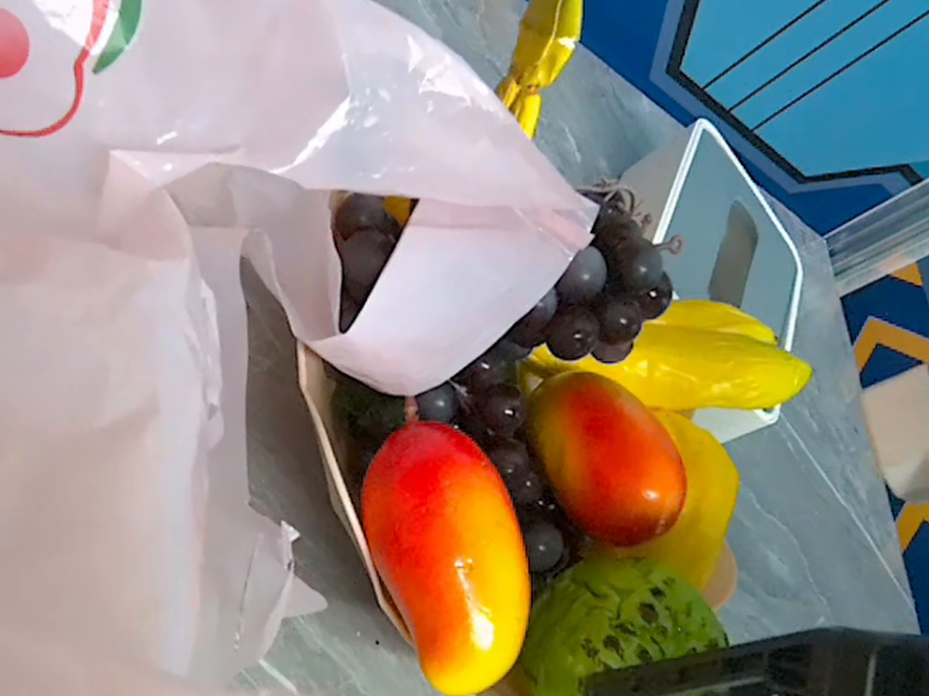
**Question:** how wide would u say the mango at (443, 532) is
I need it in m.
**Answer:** 0.045m

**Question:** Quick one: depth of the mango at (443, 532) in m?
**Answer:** 0.294m

